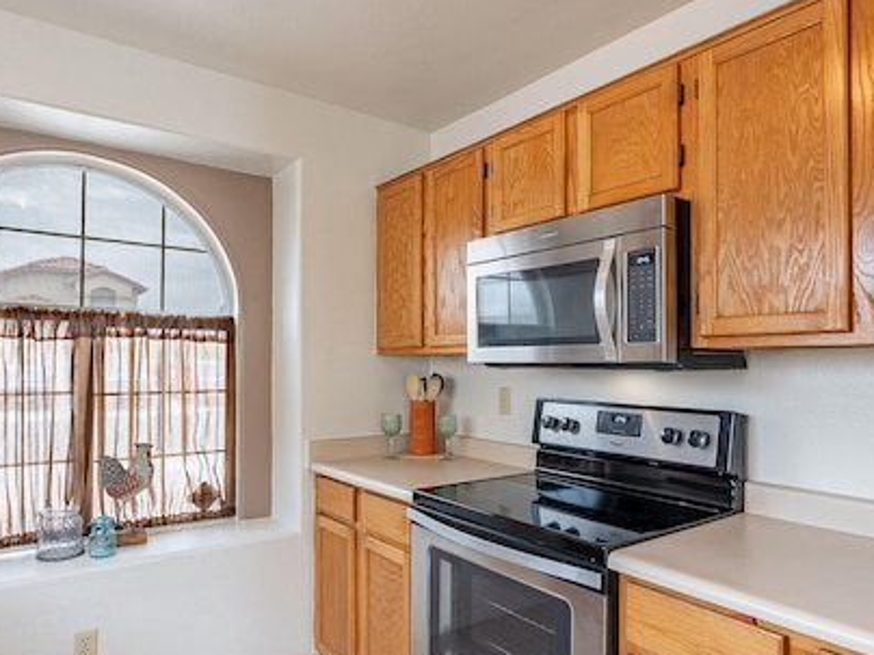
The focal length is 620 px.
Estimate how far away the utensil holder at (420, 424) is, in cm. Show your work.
Opposite edges: (422, 399), (422, 456)
Physical span ≈ 26.2 cm
Span in the image = 456 − 399 = 57 px
Distance = focal length × physical span / span in the image = 620 × 26.2 / 57 = 285.0 cm
